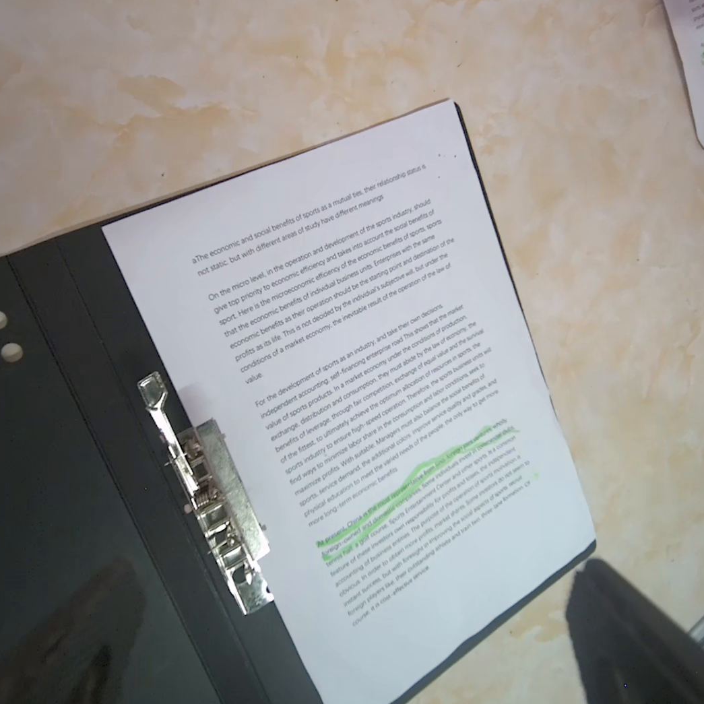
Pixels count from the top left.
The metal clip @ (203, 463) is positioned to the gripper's left.
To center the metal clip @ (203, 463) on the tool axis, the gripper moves 0.075 m left and 0.074 m down.
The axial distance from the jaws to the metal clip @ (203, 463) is 0.118 m.
